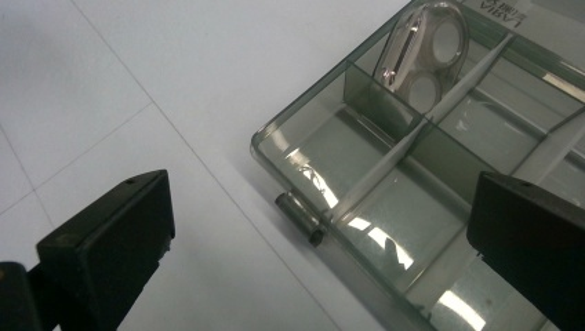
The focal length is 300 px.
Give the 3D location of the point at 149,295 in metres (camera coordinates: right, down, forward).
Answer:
(-0.076, 0.070, 0.158)

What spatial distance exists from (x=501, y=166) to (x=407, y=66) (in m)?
0.076

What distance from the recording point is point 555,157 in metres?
0.126

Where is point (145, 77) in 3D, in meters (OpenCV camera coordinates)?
(-0.104, -0.062, 0.212)

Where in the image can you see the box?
(359, 171)

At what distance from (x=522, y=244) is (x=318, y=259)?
0.321ft

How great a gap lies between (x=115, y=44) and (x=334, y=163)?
0.626ft

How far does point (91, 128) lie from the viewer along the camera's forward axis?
0.201 metres

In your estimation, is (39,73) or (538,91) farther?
(39,73)

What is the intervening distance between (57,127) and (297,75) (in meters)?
0.169

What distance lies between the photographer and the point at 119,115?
0.665ft

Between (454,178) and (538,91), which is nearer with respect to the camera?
(454,178)

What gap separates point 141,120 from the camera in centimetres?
19.9

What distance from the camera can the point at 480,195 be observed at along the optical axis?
0.278 feet

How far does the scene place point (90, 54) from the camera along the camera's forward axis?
0.226m

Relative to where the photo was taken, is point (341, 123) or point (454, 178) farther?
point (341, 123)

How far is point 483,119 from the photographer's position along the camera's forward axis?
172 millimetres

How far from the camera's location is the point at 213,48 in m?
0.215
